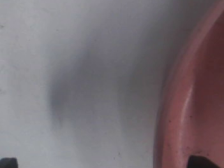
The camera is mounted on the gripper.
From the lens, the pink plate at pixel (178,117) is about 6 in away.
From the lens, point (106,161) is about 7 in away.
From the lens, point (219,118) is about 6 in away.
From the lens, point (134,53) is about 6 in away.
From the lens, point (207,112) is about 6 in away.
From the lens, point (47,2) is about 6 in away.
